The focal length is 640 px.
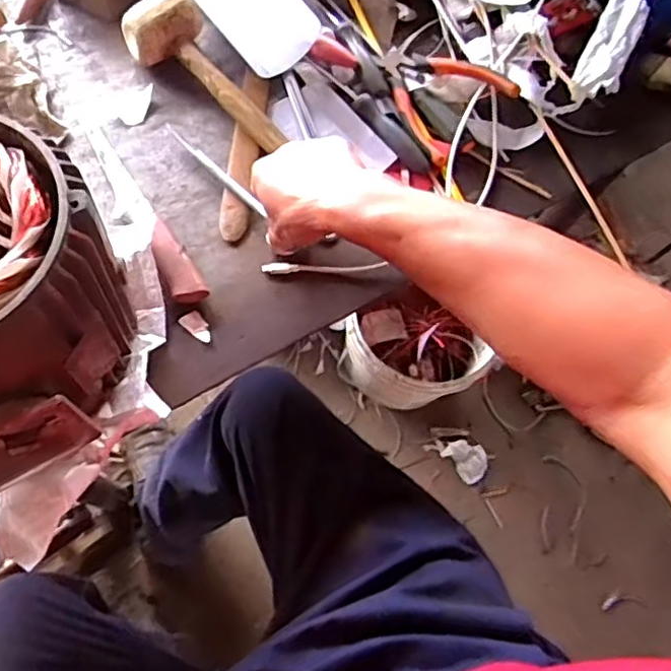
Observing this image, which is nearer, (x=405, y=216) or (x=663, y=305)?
(x=663, y=305)

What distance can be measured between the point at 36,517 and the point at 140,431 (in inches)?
25.67

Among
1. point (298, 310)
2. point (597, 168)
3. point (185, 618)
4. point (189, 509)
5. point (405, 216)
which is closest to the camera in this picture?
point (405, 216)

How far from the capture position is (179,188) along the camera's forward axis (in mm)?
595

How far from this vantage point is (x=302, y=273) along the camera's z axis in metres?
0.576

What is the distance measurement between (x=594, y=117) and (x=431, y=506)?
430 mm

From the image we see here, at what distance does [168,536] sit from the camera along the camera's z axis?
36.88 inches

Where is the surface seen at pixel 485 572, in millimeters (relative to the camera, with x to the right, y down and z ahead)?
(125, 202, 616)

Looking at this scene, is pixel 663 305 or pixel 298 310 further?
pixel 298 310

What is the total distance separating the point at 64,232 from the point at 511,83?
452mm

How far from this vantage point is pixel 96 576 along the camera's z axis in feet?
3.363

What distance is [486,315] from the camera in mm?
420

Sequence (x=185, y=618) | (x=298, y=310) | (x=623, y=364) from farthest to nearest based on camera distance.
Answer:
(x=185, y=618) > (x=298, y=310) > (x=623, y=364)

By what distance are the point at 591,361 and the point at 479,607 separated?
275 millimetres

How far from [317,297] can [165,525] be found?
0.516 meters

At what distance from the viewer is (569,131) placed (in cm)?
66.3

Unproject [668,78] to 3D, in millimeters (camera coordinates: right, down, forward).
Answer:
(336, -266, 685)

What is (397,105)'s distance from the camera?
2.118ft

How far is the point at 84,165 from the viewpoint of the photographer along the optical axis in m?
0.588

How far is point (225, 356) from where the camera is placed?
1.788ft

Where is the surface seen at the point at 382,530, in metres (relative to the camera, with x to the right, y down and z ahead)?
(0.038, 0.174, 0.625)

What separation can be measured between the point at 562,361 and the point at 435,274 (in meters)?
0.090
